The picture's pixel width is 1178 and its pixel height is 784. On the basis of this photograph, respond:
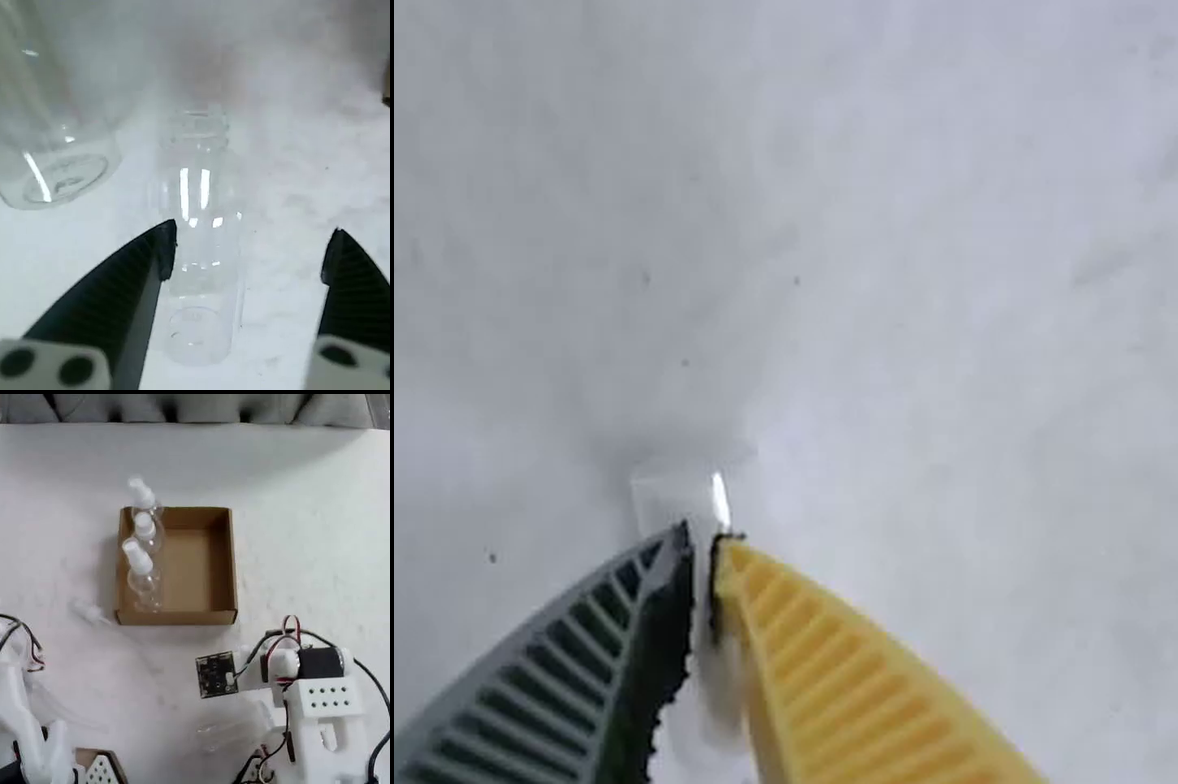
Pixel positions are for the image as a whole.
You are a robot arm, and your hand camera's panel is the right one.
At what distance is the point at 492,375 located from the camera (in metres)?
0.130

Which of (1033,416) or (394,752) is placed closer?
(394,752)

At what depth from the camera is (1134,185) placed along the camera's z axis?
128 mm

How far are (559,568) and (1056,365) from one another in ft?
0.246

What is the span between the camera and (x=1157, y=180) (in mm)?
128

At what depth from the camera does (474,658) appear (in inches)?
5.45

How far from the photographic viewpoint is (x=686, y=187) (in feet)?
0.411

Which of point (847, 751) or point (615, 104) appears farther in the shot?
point (615, 104)

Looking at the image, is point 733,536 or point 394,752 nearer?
point 394,752

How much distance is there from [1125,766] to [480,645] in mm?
99

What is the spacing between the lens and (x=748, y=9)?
4.77 inches

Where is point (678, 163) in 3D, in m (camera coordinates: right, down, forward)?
(-0.014, -0.029, 0.125)

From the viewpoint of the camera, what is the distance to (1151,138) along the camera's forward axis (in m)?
0.127

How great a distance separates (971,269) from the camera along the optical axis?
130 mm

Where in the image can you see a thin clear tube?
(686,498)

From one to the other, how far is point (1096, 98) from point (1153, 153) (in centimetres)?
1.1

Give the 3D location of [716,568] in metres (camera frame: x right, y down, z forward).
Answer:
(-0.009, 0.024, 0.128)

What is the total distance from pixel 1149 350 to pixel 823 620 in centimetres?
5.9
